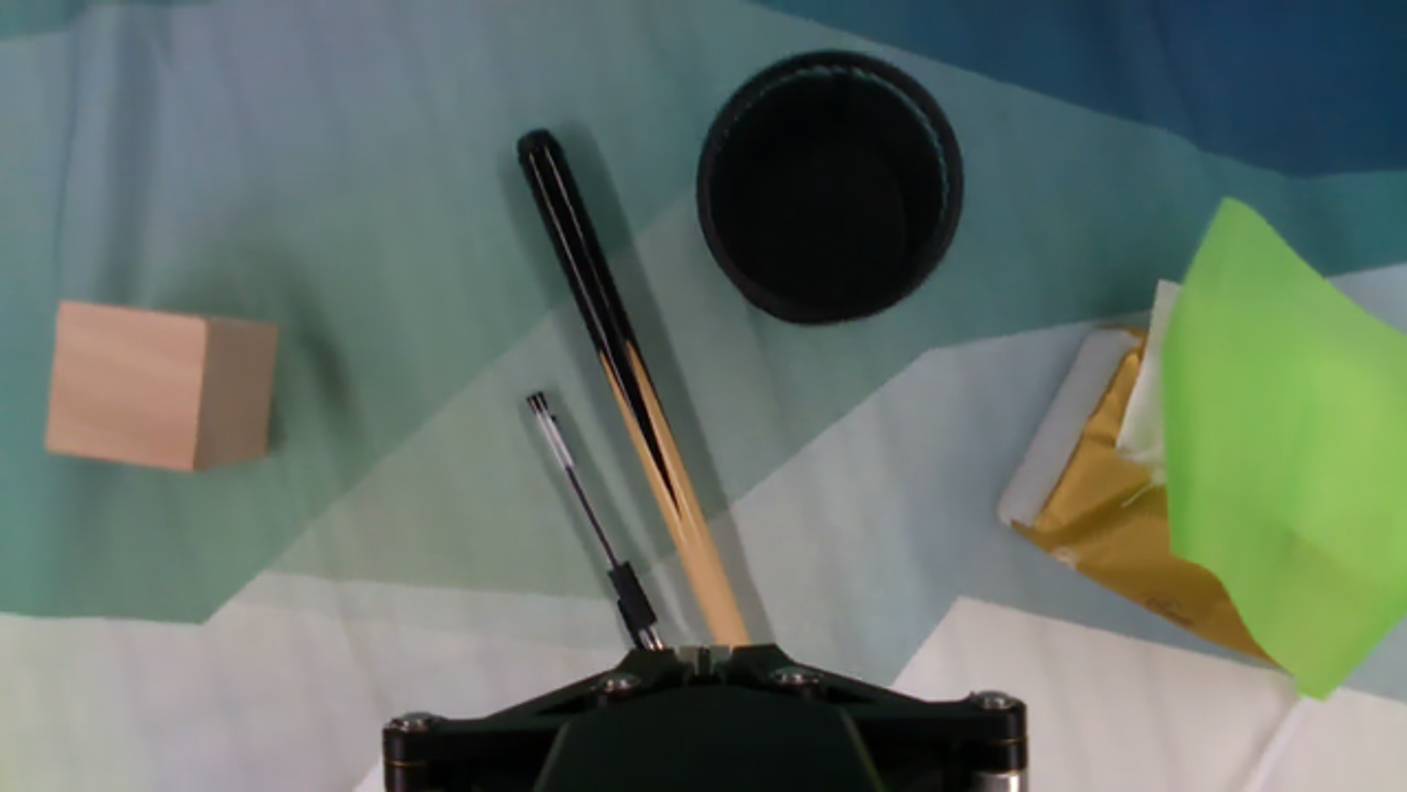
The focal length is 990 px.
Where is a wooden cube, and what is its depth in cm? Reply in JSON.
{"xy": [163, 375], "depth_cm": 35.0}
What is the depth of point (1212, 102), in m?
0.389
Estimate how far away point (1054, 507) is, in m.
0.377
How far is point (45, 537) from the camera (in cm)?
41.9
